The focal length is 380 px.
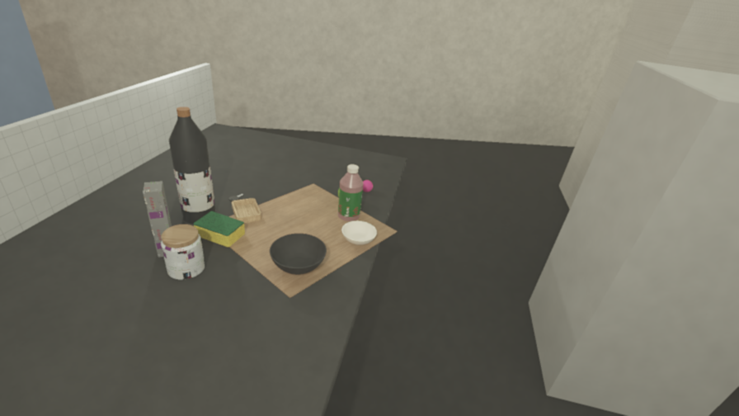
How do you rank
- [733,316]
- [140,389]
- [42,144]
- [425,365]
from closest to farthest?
[140,389] < [42,144] < [733,316] < [425,365]

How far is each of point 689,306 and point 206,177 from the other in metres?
1.503

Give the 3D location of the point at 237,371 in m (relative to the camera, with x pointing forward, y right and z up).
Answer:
(0.701, -0.240, -0.297)

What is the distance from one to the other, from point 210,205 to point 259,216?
0.133 metres

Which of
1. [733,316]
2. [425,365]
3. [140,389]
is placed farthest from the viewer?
[425,365]

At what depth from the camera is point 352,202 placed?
3.659ft

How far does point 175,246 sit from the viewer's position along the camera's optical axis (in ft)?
2.710

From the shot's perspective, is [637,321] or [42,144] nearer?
[42,144]

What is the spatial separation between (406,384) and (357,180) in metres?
0.904

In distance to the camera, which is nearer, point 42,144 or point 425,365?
point 42,144

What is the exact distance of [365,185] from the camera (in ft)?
4.229

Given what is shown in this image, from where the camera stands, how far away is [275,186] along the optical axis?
50.57 inches

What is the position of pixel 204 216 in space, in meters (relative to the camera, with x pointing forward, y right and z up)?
(1.024, -0.441, -0.023)

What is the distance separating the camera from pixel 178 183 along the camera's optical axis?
3.295ft

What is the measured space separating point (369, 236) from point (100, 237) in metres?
0.691

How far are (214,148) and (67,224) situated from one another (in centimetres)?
57.7

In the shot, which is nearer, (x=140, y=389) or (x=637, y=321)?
(x=140, y=389)

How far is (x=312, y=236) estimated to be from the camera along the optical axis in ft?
3.234

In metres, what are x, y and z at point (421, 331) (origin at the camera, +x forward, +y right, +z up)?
(1.756, 0.240, -0.564)

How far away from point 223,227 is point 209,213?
81 millimetres

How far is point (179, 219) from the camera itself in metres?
1.070

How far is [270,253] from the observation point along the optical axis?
0.910 m

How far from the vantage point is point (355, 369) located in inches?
61.17
